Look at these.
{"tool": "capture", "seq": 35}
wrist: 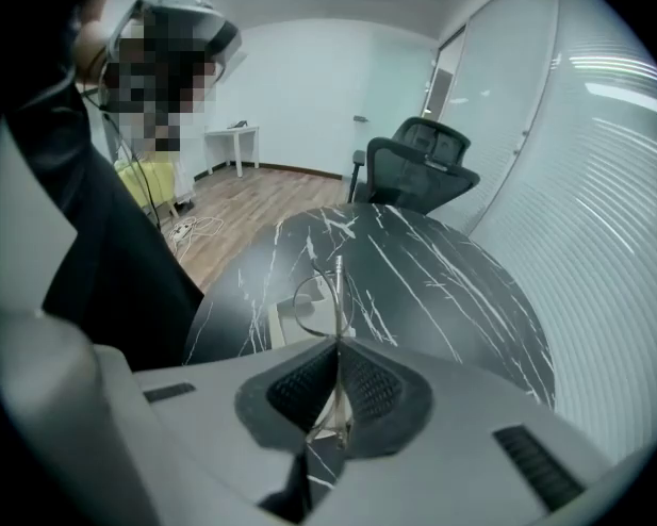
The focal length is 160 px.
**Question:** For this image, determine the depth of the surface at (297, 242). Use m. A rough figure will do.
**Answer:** 0.3

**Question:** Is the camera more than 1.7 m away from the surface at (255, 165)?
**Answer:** yes

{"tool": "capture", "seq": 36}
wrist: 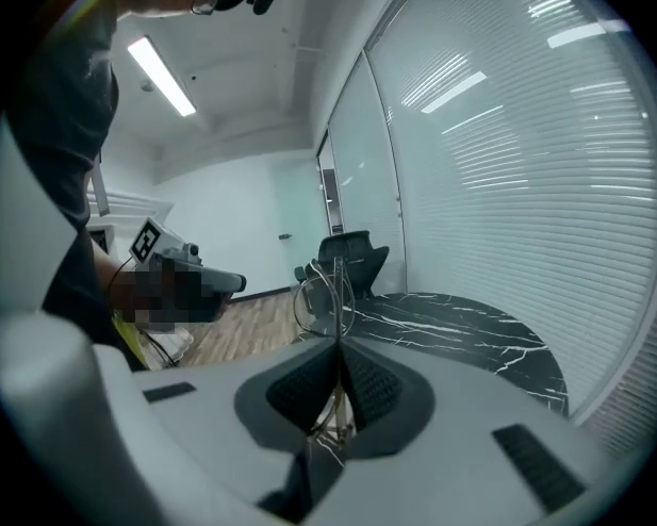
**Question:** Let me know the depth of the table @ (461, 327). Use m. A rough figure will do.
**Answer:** 0.4

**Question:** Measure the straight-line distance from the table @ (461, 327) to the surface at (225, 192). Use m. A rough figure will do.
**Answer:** 3.2

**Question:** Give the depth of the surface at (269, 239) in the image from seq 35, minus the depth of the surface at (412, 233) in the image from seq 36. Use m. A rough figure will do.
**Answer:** -0.5

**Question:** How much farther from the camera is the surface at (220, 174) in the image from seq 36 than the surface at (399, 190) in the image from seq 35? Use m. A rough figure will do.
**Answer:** 1.5

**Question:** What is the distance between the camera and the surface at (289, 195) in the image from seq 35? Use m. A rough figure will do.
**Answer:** 1.8

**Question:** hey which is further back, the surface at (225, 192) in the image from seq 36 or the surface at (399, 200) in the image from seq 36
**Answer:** surface at (225, 192) in the image from seq 36

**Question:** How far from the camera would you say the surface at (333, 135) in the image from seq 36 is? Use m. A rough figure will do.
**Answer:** 1.6

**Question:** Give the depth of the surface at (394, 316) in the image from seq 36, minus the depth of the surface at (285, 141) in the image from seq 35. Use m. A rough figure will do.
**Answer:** -1.5

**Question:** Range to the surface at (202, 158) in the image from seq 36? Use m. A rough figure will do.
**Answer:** 2.1

